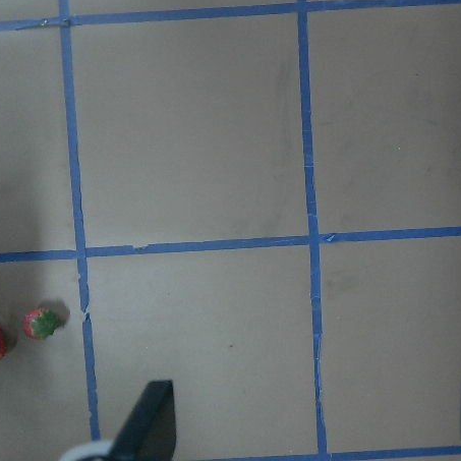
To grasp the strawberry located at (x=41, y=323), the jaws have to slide left.
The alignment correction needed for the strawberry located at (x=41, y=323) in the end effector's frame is 9.9 inches left and 3.1 inches down.
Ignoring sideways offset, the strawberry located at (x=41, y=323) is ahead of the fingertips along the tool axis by 11.8 inches.
